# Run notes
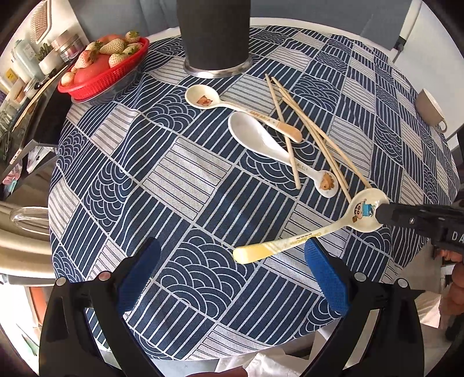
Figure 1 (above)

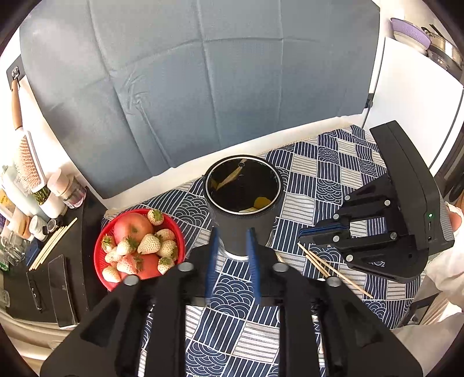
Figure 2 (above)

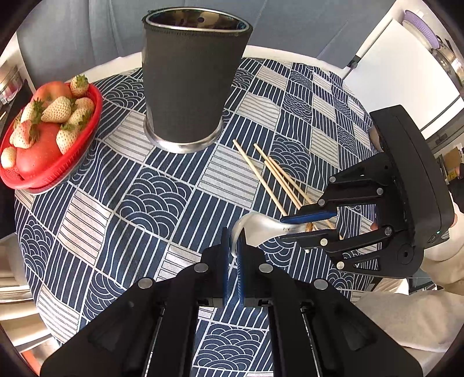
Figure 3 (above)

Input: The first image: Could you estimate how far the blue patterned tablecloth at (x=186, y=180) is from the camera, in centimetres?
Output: 18.2 cm
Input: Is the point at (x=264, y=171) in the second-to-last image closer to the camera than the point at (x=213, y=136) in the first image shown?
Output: no
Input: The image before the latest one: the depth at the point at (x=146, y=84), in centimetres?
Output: 28.4 cm
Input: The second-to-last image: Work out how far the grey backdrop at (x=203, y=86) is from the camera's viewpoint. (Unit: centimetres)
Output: 34.3 cm
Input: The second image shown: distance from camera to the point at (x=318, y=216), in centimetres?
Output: 36.0 cm
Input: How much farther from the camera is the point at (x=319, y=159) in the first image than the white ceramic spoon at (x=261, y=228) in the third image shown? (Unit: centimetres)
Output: 3.5 cm
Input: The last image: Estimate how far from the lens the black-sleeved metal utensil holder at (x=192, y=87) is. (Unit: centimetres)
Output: 14.0 cm
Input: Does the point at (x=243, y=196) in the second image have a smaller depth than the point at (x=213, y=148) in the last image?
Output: no
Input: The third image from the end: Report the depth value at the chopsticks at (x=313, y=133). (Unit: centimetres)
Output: 19.4 cm
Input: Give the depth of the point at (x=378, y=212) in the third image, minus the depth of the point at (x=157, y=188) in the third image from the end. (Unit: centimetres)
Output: -5.9 cm
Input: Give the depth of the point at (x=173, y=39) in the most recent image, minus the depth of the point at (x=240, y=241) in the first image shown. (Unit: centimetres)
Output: -6.9 cm
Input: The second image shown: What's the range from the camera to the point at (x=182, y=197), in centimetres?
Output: 41.2 cm
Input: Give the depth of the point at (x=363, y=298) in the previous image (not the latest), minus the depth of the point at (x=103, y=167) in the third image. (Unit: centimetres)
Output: 5.1 cm
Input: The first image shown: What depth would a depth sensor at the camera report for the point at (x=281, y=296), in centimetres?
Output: 14.4 cm
